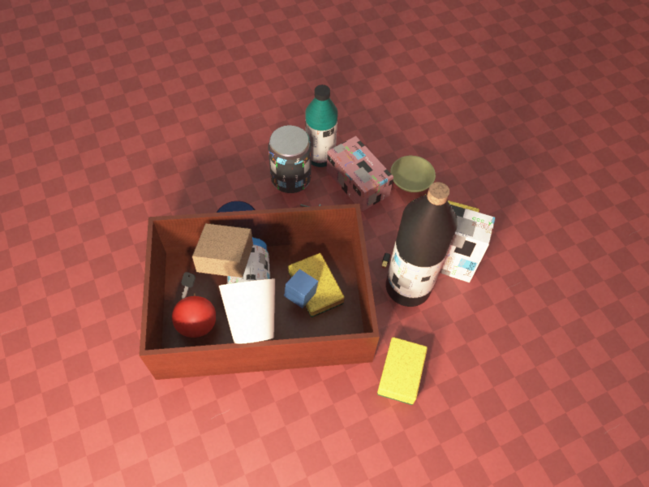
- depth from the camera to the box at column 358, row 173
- 119.4 centimeters
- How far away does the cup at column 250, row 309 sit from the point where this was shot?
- 93.5 centimeters
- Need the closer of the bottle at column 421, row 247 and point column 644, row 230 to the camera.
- The bottle at column 421, row 247
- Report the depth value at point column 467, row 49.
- 148.3 centimeters
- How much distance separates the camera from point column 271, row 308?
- 95.7 centimeters
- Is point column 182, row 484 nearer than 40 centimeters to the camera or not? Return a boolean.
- False
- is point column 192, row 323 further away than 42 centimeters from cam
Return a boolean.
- True
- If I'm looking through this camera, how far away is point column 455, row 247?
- 107.1 centimeters
